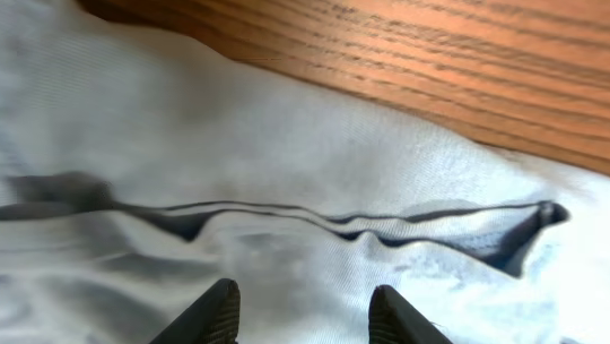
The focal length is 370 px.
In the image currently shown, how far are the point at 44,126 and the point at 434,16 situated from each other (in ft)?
0.43

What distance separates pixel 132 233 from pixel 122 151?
1.28 inches

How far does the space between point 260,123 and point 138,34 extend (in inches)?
1.82

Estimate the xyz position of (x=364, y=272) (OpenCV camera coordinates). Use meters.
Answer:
(0.024, 0.040, 0.148)

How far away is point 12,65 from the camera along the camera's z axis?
0.11 meters

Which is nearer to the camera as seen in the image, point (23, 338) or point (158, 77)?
point (158, 77)

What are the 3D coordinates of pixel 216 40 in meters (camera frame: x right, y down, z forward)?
(-0.028, -0.041, 0.114)

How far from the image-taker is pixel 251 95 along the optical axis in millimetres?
121

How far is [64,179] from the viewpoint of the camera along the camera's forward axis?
127mm

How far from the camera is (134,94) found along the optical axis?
118 mm

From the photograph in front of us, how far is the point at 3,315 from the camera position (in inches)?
5.70

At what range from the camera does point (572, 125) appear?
133 millimetres

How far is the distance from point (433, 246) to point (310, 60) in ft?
0.29

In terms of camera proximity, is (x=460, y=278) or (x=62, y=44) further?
(x=460, y=278)

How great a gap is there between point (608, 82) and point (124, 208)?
0.18 m

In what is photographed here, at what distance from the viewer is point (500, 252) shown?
5.92 inches

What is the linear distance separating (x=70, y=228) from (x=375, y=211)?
0.11 meters

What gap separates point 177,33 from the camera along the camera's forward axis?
11.3cm

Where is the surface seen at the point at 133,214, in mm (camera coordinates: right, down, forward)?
(-63, 15, 134)

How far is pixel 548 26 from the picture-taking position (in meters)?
0.12

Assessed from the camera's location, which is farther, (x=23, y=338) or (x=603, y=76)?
(x=23, y=338)
